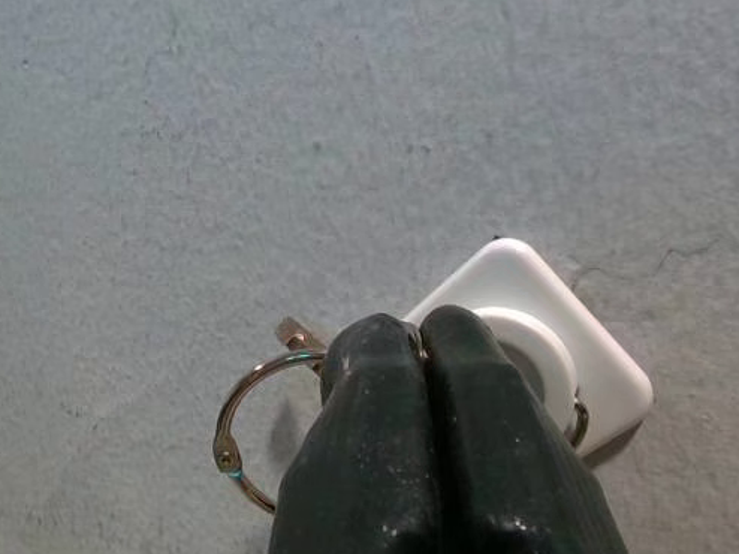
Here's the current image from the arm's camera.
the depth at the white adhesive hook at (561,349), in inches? About 4.2 inches.
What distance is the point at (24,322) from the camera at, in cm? Approximately 17.6 centimetres.
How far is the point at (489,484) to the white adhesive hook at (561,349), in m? Approximately 0.051 metres.
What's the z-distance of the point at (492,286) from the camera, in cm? The point at (492,286) sits about 11.1 centimetres away.
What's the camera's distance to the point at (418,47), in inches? It's roughly 4.3 inches from the lens.
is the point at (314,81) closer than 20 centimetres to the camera yes
